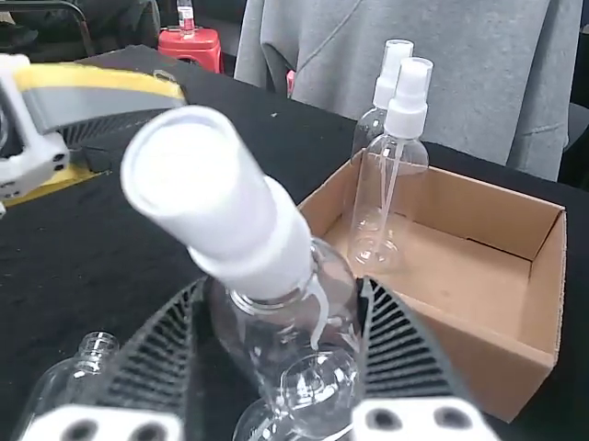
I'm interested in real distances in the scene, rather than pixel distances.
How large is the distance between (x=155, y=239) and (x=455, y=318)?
8.45 inches

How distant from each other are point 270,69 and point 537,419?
2.027 ft

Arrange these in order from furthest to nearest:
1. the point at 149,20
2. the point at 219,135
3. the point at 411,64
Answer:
the point at 149,20
the point at 411,64
the point at 219,135

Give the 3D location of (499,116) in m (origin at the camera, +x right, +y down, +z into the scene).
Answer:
(0.263, -0.127, 0.524)

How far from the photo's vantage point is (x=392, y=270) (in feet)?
0.97

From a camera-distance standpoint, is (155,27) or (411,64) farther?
(155,27)

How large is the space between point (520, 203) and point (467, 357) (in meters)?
0.13

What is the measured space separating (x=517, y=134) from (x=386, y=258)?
1.176 ft

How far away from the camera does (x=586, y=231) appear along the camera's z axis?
331 mm

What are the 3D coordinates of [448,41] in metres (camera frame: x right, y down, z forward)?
(0.198, -0.219, 0.522)

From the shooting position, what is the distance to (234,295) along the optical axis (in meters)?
0.11

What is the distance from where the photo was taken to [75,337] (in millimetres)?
250

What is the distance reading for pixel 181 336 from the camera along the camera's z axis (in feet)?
0.33

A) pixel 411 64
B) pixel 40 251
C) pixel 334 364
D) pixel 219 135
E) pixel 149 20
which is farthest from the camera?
pixel 149 20

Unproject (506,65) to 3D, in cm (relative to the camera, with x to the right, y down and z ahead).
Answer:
(26.0, -18.2, 50.2)

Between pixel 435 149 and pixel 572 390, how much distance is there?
26.5cm

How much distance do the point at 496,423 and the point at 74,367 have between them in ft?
0.71

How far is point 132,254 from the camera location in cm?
30.3

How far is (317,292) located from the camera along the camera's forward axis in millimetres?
110

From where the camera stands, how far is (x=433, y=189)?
326 mm

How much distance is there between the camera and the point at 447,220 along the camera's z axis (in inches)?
12.90

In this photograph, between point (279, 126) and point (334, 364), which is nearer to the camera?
point (334, 364)
